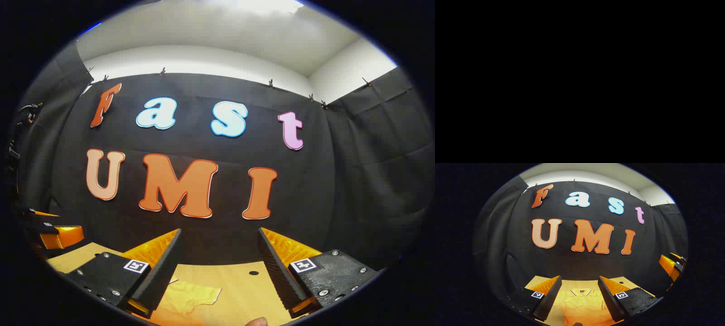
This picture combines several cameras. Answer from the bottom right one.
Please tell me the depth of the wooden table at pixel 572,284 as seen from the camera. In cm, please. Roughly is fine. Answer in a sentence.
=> The camera sees the wooden table at pixel 572,284 at a depth of 64 centimeters.
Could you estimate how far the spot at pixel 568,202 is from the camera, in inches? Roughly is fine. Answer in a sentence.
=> Seen from the camera, the spot at pixel 568,202 lies at a depth of 23 inches.
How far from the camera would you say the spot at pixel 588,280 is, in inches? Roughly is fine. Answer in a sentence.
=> The range from the camera to the spot at pixel 588,280 is 29 inches.
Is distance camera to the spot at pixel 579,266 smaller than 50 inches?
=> Yes
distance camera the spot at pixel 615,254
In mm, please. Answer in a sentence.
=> Looking through the camera, the spot at pixel 615,254 is about 688 millimeters away.
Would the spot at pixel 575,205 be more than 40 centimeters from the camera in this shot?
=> Yes
